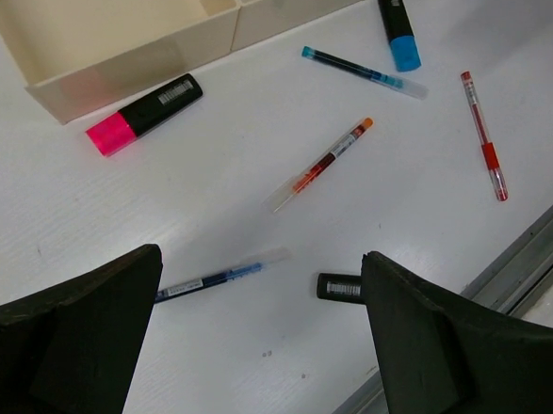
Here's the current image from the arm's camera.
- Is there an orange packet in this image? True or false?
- False.
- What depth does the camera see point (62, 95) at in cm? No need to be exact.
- 28 centimeters.
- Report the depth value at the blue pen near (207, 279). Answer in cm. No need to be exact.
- 32 centimeters.
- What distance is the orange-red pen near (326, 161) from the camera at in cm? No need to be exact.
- 36 centimeters.
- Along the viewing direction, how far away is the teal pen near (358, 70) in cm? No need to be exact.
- 38 centimeters.
